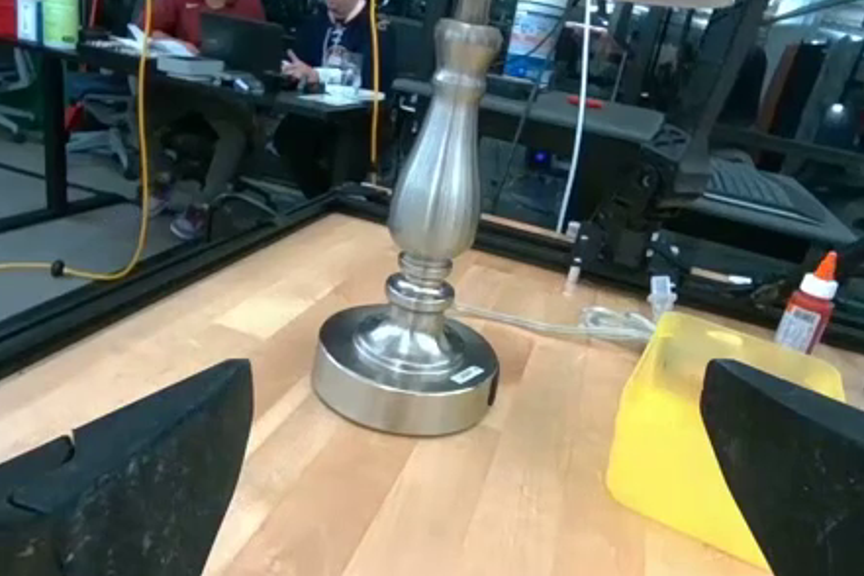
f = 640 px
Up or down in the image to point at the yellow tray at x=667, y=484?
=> down
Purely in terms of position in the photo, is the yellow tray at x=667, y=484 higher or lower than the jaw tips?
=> lower
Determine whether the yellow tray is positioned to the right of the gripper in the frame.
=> yep
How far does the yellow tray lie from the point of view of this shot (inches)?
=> 14.3
